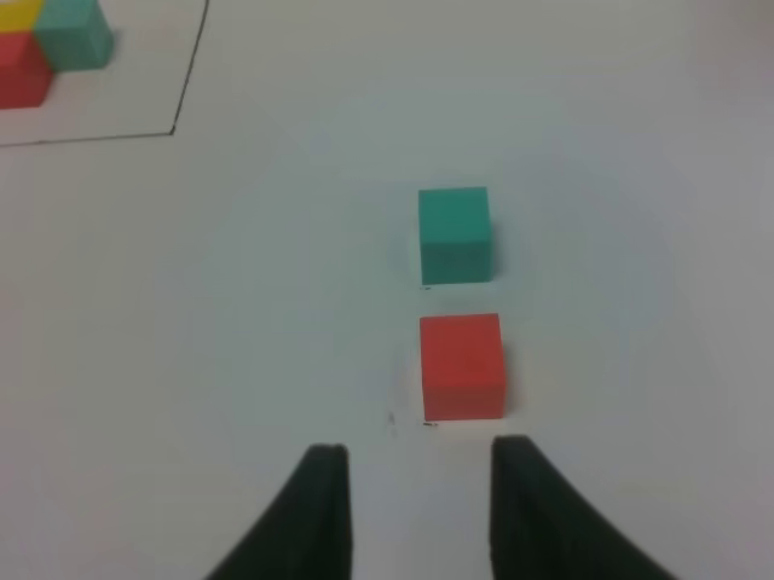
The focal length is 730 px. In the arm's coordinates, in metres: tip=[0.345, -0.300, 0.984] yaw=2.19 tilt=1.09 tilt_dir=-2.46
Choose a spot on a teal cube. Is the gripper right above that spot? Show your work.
Teal cube: at (455, 224)
Where the gripper would land: below the picture
Gap right in the picture: about 0.022 m
Gap up in the picture: about 0.230 m
Picture right, in the arm's axes = (cos(yaw), sin(yaw)) = (cos(2.19), sin(2.19)) = (-0.580, 0.814)
Picture up, in the arm's axes = (-sin(yaw), cos(yaw)) = (-0.814, -0.580)
Move = gap right * picture right + gap up * picture up = 0.022 * (-0.580, 0.814) + 0.230 * (-0.814, -0.580) = (-0.200, -0.115) m
New position = tip + move = (0.345, -0.300) + (-0.200, -0.115) = (0.145, -0.415) m
Distance to move = sqrt((-0.200)^2 + (-0.115)^2) = 0.231 m
Lined up (within 0.02 m)? 0.231 >= 0.02, so no
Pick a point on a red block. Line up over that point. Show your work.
Red block: at (463, 359)
Where the gripper would land: below the picture
Gap right in the picture: about 0.019 m
Gap up in the picture: about 0.146 m
Picture right, in the arm's axes = (cos(yaw), sin(yaw)) = (cos(2.19), sin(2.19)) = (-0.580, 0.814)
Picture up, in the arm's axes = (-sin(yaw), cos(yaw)) = (-0.814, -0.580)
Move = gap right * picture right + gap up * picture up = 0.019 * (-0.580, 0.814) + 0.146 * (-0.814, -0.580) = (-0.130, -0.069) m
New position = tip + move = (0.345, -0.300) + (-0.130, -0.069) = (0.215, -0.369) m
Distance to move = sqrt((-0.130)^2 + (-0.069)^2) = 0.147 m
Lined up before the move (within 0.02 m)? 0.147 >= 0.02, so no
